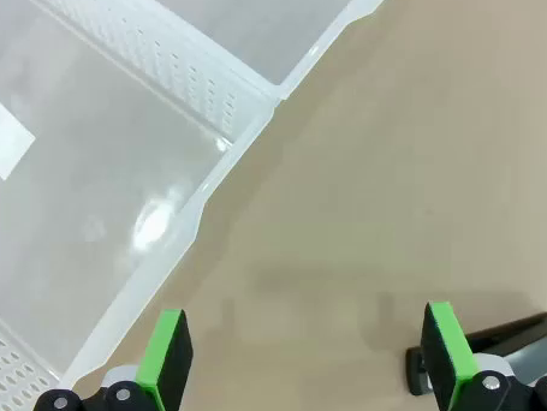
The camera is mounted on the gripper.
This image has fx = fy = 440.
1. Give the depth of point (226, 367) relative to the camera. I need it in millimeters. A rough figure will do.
Approximately 251 millimeters
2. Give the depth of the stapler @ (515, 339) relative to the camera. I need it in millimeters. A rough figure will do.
Approximately 234 millimeters
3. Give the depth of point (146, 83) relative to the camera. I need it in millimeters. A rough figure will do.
Approximately 263 millimeters
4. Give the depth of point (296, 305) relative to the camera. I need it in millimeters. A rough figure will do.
Approximately 259 millimeters
